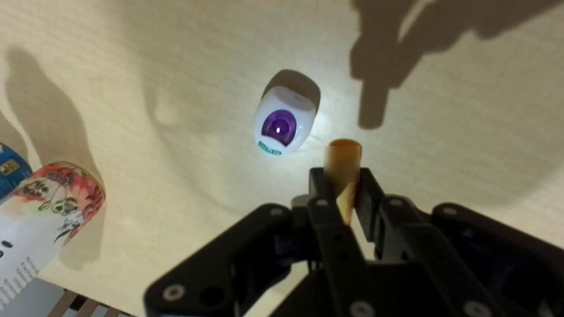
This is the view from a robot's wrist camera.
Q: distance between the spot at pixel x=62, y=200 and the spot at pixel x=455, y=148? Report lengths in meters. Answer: 0.318
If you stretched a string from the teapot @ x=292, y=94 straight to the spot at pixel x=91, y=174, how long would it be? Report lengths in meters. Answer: Teapot not found
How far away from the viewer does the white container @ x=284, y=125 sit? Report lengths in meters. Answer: 0.204
